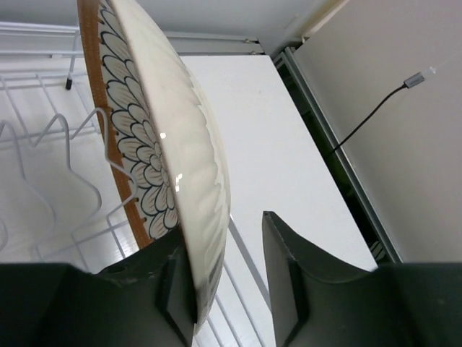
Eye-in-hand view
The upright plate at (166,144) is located 7.2cm from the end effector's fingertips.
